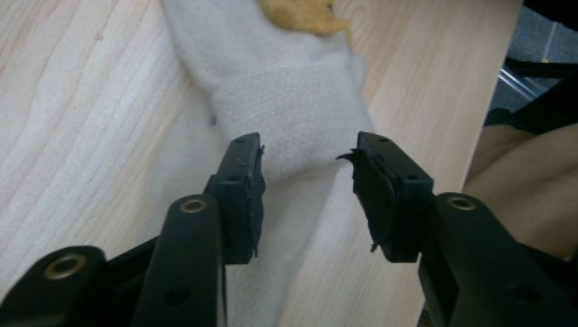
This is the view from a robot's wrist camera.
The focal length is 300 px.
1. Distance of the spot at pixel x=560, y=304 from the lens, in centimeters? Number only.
4.7
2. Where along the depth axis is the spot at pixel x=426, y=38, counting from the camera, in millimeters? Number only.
212
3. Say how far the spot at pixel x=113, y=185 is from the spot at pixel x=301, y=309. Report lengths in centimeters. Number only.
11.6
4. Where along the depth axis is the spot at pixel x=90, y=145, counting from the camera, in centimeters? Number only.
14.7
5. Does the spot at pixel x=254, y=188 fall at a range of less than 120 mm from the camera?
yes
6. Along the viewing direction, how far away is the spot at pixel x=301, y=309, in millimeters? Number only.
157
